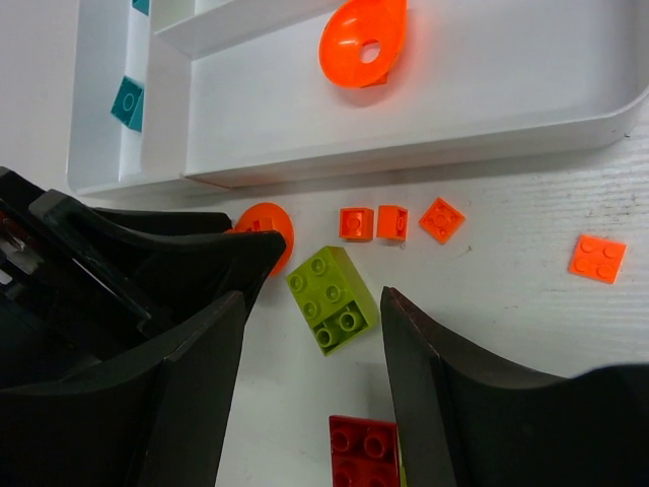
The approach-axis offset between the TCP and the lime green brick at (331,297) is 2.8 cm.
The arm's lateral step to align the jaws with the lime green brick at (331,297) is 0.8 cm right.
